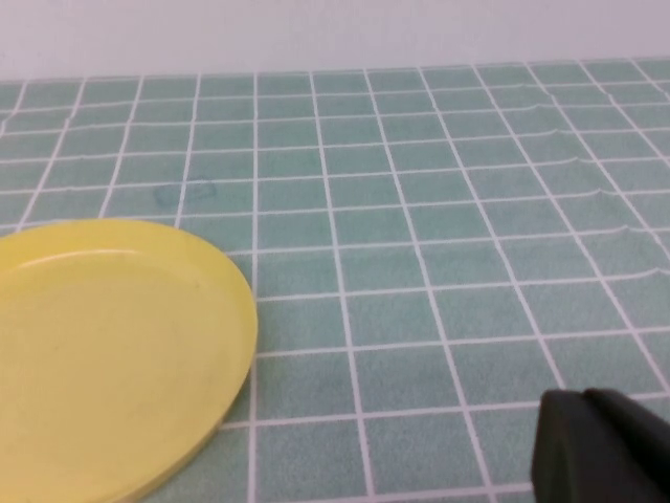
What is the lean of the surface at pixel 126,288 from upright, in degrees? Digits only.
89
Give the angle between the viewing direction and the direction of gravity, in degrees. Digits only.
50
